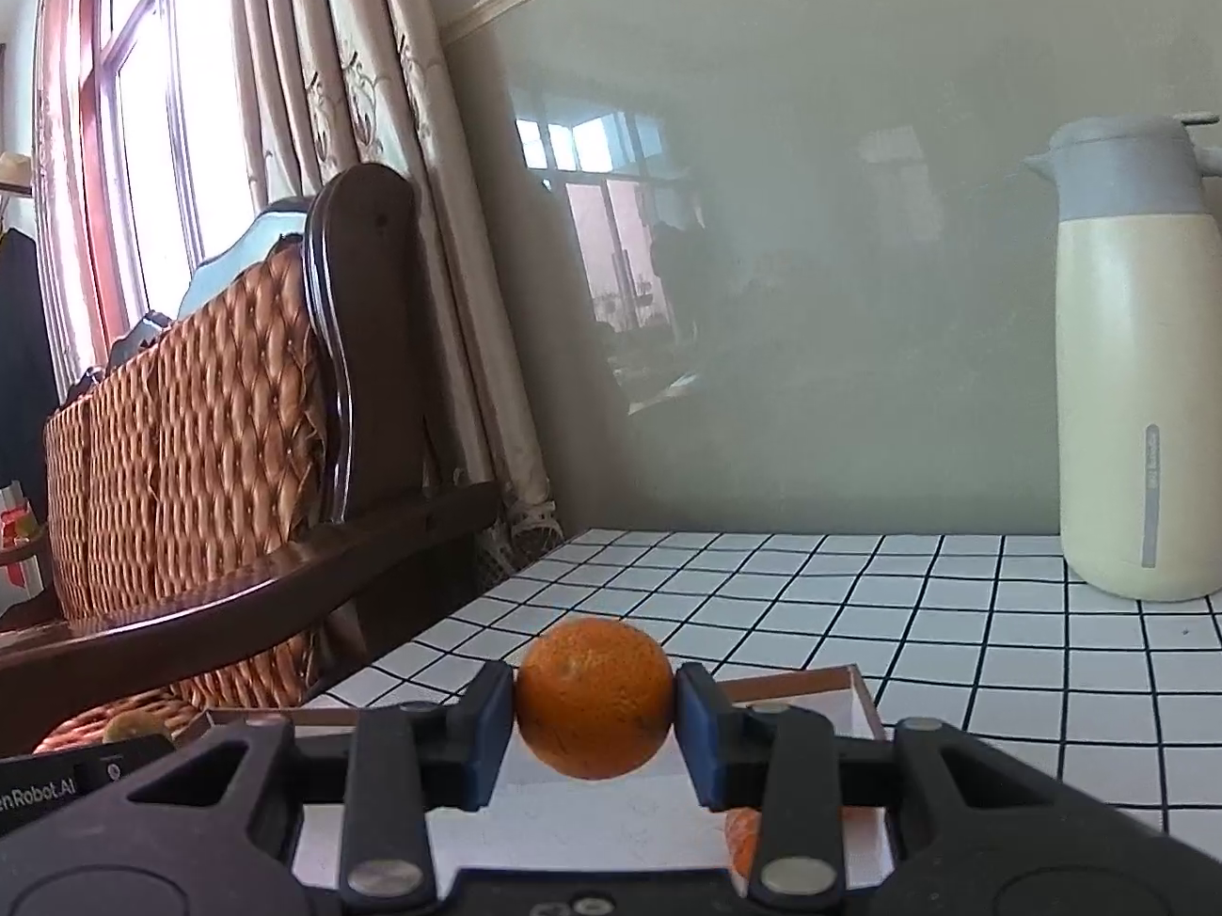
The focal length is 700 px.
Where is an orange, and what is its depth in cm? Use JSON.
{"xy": [595, 697], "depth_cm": 12.9}
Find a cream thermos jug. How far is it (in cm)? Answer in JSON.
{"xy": [1153, 382], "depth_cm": 27.5}
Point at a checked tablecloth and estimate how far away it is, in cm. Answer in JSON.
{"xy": [1036, 655], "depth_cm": 30.5}
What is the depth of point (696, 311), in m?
0.57
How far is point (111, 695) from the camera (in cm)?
36.1
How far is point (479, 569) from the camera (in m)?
0.71
